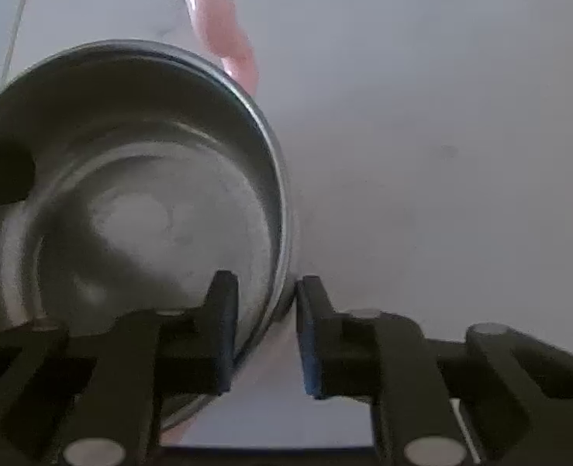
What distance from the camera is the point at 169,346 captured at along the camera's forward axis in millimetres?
95

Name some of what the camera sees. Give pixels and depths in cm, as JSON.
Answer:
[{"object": "curved pink handle", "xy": [215, 12], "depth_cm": 16.5}, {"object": "steel bowl", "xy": [139, 215], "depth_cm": 18.5}]

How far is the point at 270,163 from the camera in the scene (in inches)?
5.85

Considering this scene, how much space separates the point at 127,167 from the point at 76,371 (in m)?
0.11

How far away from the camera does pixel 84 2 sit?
0.902 ft

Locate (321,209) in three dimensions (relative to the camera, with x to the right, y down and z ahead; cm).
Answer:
(1.4, -0.9, 22.7)

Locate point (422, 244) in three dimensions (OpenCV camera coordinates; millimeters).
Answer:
(52, 5, 216)

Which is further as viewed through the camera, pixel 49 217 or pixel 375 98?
pixel 375 98

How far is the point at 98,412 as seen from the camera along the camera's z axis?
2.64 inches

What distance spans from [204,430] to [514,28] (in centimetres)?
21.3

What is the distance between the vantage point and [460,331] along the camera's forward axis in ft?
0.68

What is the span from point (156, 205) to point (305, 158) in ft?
0.24

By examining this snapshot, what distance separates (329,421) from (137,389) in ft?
0.48

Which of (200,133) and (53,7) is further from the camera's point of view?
(53,7)

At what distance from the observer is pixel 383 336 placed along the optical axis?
0.10 meters

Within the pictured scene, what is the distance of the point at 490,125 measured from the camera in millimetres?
222

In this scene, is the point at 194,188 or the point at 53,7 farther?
the point at 53,7

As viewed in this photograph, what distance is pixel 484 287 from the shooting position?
0.21 metres
